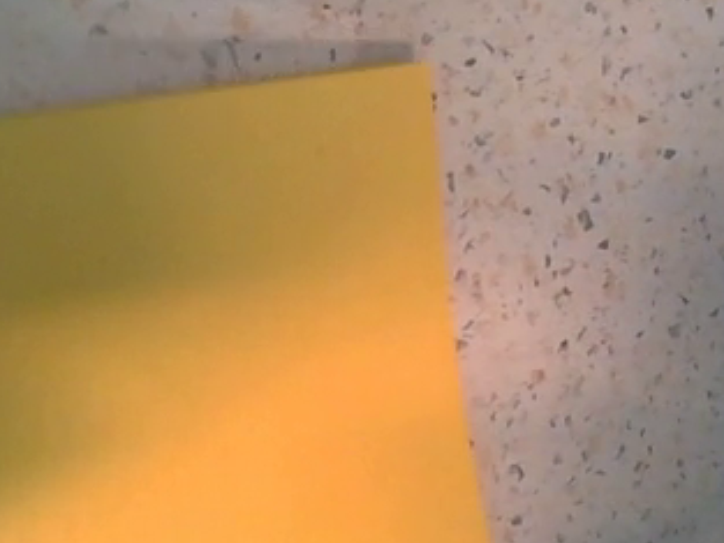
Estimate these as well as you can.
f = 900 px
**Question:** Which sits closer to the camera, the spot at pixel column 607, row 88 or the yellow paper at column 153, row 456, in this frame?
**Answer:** the yellow paper at column 153, row 456

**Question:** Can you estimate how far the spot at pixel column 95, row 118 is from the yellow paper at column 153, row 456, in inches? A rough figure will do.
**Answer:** approx. 2 inches

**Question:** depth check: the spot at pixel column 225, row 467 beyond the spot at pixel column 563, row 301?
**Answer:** no

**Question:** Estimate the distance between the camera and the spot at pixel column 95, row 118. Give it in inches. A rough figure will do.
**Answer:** approx. 5 inches

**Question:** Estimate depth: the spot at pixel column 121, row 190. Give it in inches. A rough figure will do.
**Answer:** approx. 5 inches

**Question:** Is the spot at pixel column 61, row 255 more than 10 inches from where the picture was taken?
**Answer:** no

